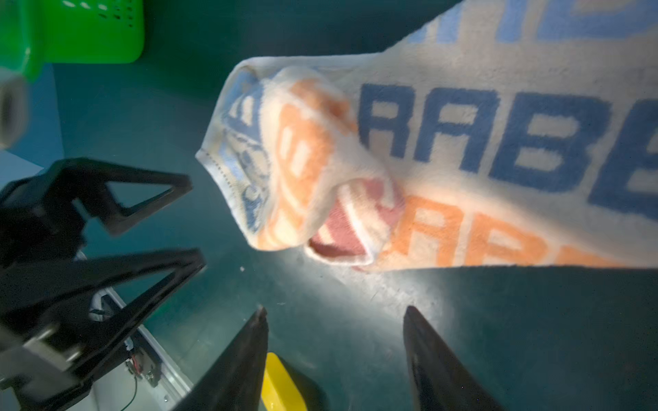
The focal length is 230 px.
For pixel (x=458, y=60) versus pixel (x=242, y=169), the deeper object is pixel (x=242, y=169).
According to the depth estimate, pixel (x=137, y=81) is 11.3 in from the camera.
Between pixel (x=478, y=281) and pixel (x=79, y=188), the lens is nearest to pixel (x=478, y=281).
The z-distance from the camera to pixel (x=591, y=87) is 3.8 in.
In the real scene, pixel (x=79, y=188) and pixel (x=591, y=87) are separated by 12.3 in, point to point.
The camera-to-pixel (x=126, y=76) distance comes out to 11.7 in.
